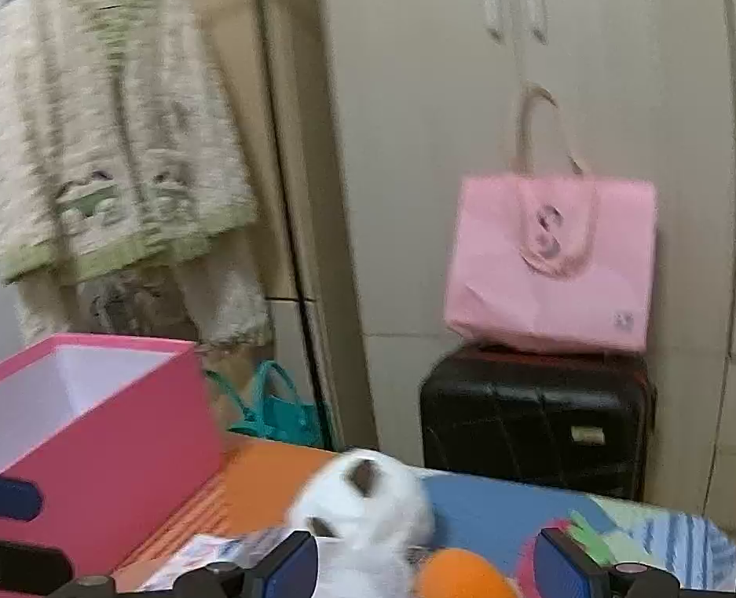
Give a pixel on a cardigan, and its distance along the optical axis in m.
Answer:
(111, 127), 1.009 m

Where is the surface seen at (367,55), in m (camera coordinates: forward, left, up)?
(0.998, 0.009, 0.444)

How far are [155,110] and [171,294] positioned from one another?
51.9 cm

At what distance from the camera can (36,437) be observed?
0.490m

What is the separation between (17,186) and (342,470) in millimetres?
886

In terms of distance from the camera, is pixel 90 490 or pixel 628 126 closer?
pixel 90 490

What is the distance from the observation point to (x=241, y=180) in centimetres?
118.9

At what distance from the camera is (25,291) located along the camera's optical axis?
3.175 feet

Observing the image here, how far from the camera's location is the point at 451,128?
0.972 metres

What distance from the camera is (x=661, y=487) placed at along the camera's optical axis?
0.980 metres

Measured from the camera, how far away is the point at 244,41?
1.208m

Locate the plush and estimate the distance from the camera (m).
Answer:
(371, 504), 0.290 m

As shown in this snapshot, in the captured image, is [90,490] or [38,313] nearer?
[90,490]

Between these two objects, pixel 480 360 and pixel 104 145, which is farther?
pixel 104 145

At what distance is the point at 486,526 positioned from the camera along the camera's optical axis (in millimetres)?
344

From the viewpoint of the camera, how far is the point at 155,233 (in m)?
1.089

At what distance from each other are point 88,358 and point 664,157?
33.11 inches

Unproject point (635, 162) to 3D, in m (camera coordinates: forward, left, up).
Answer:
(0.853, -0.415, 0.233)

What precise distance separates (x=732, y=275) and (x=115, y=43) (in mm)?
1194
